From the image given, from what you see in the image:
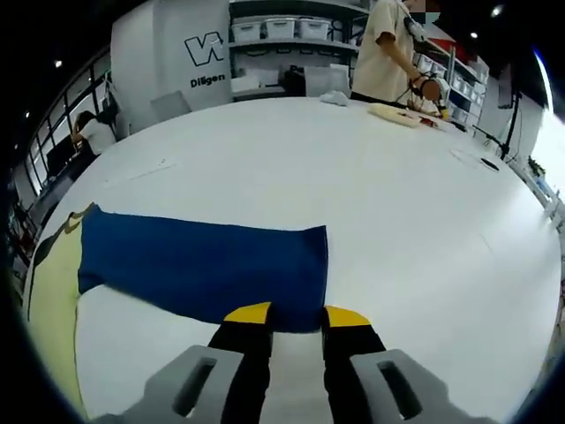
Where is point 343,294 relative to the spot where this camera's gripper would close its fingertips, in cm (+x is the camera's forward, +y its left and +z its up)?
(0.4, -2.8, -0.1)

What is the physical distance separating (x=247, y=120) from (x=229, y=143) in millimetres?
172

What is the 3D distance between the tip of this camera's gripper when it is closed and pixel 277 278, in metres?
0.03

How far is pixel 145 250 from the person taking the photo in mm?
147

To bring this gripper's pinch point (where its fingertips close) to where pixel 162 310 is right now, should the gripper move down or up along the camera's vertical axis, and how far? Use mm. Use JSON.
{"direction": "down", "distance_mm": 19}

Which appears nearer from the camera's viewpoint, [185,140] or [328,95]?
[185,140]

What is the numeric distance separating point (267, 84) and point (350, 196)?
208.6cm

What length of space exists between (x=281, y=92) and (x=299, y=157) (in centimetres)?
179.5

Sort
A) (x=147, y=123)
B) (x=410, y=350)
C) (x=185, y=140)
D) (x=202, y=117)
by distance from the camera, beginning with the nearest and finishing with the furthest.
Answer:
(x=410, y=350), (x=185, y=140), (x=202, y=117), (x=147, y=123)

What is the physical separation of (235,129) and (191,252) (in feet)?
1.18

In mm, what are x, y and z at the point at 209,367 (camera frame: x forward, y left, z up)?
(47, 30, -53)

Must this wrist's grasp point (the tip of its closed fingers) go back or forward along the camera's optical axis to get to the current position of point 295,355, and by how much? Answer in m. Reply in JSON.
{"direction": "back", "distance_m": 0.027}

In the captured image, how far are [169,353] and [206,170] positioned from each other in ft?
0.83

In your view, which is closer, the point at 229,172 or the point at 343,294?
the point at 343,294

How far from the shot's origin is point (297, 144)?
319 mm

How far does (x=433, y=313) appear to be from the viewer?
0.362ft

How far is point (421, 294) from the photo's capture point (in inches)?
4.90

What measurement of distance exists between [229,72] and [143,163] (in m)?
2.20

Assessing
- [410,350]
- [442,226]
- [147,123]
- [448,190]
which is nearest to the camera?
[410,350]

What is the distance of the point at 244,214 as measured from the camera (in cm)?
19.3

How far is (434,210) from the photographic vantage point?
7.80 inches

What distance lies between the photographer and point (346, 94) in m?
1.43

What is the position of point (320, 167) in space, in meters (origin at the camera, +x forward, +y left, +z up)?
(0.259, -0.039, 0.078)

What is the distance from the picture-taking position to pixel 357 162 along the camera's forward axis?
0.27 metres

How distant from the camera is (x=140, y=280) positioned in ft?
0.40

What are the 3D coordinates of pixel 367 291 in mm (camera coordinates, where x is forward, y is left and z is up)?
(132, -59, -55)

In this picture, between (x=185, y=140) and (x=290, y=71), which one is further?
(x=290, y=71)
